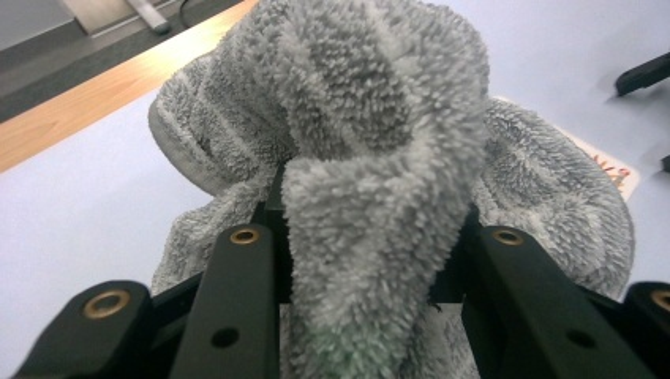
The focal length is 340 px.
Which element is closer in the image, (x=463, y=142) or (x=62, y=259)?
(x=463, y=142)

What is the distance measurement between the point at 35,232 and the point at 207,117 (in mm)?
252

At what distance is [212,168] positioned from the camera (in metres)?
0.119

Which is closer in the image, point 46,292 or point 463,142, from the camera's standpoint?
point 463,142

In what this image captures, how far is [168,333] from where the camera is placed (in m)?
0.064

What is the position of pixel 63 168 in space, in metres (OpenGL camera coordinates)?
(-0.237, 0.019, -0.297)

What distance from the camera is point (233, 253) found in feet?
0.230

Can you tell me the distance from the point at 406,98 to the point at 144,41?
66.80 inches

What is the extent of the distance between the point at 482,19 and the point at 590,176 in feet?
1.151

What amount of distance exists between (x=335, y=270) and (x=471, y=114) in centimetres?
4.2

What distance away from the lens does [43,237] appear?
26.4cm

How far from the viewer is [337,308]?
7.0 cm

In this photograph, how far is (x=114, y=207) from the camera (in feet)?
0.903

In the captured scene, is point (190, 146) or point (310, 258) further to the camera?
point (190, 146)

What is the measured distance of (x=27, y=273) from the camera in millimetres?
250

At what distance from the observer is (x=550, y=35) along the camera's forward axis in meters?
0.361

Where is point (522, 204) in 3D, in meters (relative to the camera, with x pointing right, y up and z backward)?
(0.056, -0.004, -0.102)

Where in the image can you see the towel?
(380, 158)
